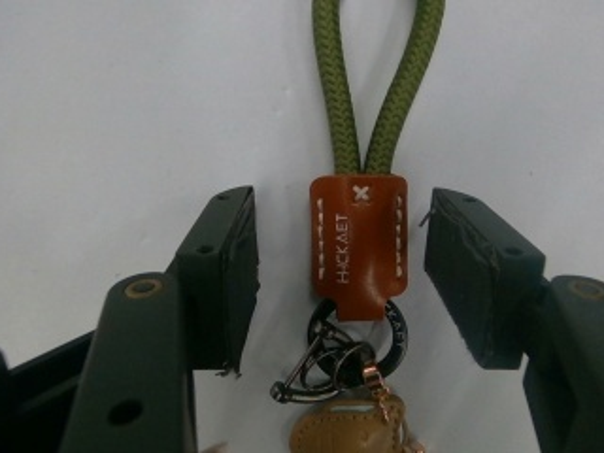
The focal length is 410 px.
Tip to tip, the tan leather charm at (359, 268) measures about four centimetres.
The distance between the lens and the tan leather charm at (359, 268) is eleven centimetres.
